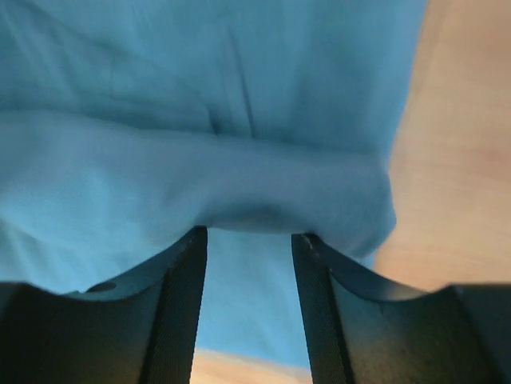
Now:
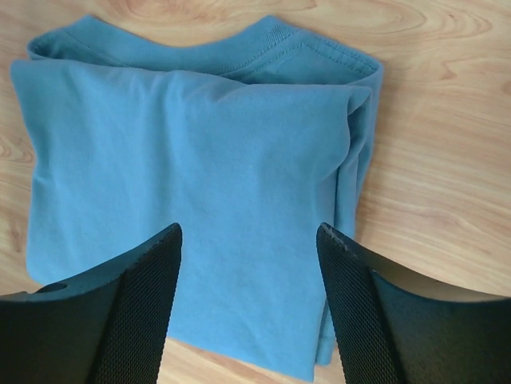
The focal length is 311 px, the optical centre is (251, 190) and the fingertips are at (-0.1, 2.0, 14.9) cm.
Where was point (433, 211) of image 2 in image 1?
[488, 145]
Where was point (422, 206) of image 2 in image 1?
[473, 140]
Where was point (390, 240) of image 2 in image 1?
[433, 190]
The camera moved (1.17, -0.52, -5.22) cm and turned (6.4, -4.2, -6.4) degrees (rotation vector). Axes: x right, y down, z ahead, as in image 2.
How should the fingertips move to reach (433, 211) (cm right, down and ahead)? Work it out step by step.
Match in image 1: (488, 145)
Lens distortion: small
With the camera's turn undone = (488, 145) rotated by (-6.4, 4.2, 6.4) degrees = (527, 208)
Disparity in x = 527 - 433 = 94 px
Pixels from centre = 527 - 251 = 276 px
Depth = (focal length * move right - pixels from centre * move ahead) / disparity = (311 * 1.17 - 276 * (-5.22)) / 94 = (363.87 - (-1440.72)) / 94 = 1804.59 / 94 = 19.2 cm
Right of the camera = (x - centre x) * depth / focal length = (433 - 251) * 19.2 / 311 = 11.2 cm
Down from the camera = (y - centre y) * depth / focal length = (211 - 190) * 19.2 / 311 = 1.3 cm
From the fingertips = (right, down, depth) - fingertips = (11.2, 1.3, 19.2) - (-0.1, 2.0, 14.9) = (11.3, -0.7, 4.3) cm
Between the fingers? no
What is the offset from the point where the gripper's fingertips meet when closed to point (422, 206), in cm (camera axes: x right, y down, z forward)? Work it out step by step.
Match in image 1: (473, 140)
Lens distortion: small
With the camera's turn undone = (473, 140) rotated by (-6.4, 4.2, 6.4) degrees = (510, 201)
Disparity in x = 510 - 422 = 88 px
Pixels from centre = 510 - 251 = 259 px
Depth = (focal length * move right - pixels from centre * move ahead) / disparity = (311 * 1.17 - 259 * (-5.22)) / 88 = (363.87 - (-1351.98)) / 88 = 1715.85 / 88 = 19.5 cm
Right of the camera = (x - centre x) * depth / focal length = (422 - 251) * 19.5 / 311 = 10.7 cm
Down from the camera = (y - centre y) * depth / focal length = (206 - 190) * 19.5 / 311 = 1.0 cm
From the fingertips = (right, down, depth) - fingertips = (10.7, 1.0, 19.5) - (-0.1, 2.0, 14.9) = (10.8, -1.0, 4.6) cm
Between the fingers? no
